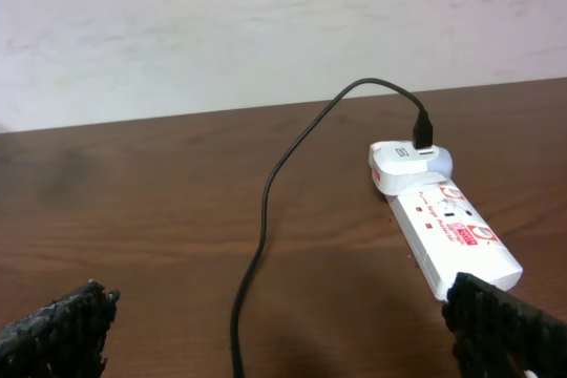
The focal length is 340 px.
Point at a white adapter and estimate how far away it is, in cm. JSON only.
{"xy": [457, 246], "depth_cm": 26.5}
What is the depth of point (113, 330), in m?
0.267
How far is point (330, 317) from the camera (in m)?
0.256
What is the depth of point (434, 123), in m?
0.487
